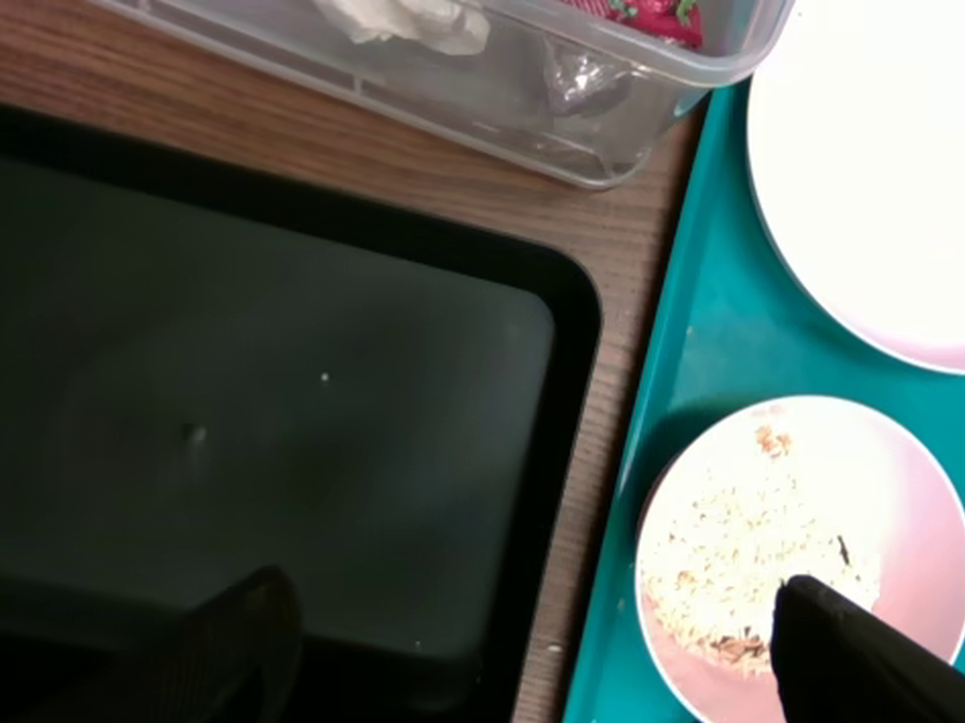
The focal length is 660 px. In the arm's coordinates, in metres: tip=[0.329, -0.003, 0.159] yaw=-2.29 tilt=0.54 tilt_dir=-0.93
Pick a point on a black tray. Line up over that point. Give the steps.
Black tray: at (208, 396)
Going straight down, the gripper lands at: (483, 485)
Error right in the picture ≈ -0.103 m
Error up in the picture ≈ 0.032 m
Picture right, in the arm's axes = (cos(yaw), sin(yaw)) = (cos(-2.29), sin(-2.29)) = (-0.659, -0.752)
Picture up, in the arm's axes = (-sin(yaw), cos(yaw)) = (0.752, -0.659)
Move = error right × picture right + error up × picture up = -0.103 × (-0.659, -0.752) + 0.032 × (0.752, -0.659) = (0.092, 0.056) m
Target = tip + move = (0.329, -0.003) + (0.092, 0.056) = (0.421, 0.053) m
Length of the move = √(0.092² + 0.056²) = 0.108 m
Already lined up (within 0.02 m)? 0.108 ≥ 0.02, so no
